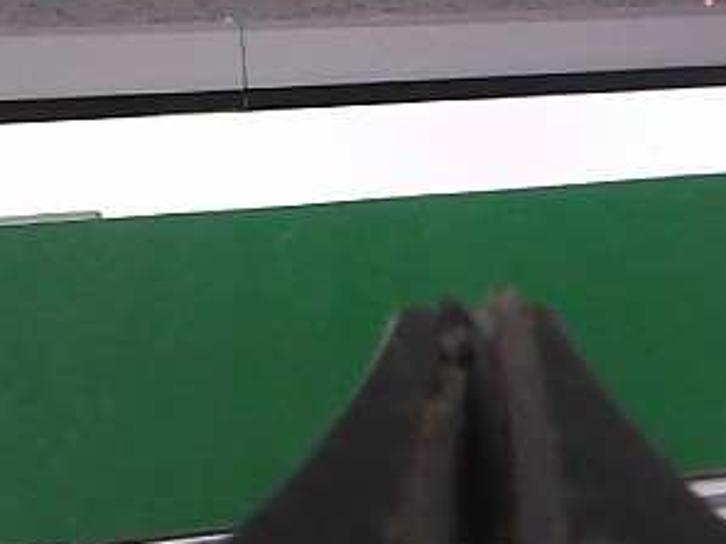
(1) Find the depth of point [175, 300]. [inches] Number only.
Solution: 17.3
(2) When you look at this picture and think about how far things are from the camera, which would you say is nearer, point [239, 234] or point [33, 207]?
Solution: point [239, 234]
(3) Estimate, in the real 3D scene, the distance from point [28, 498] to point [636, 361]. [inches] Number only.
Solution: 7.7
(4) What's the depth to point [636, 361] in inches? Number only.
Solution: 16.2
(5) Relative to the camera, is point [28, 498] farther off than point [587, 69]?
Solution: No.
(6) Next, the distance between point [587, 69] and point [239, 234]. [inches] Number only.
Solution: 11.2
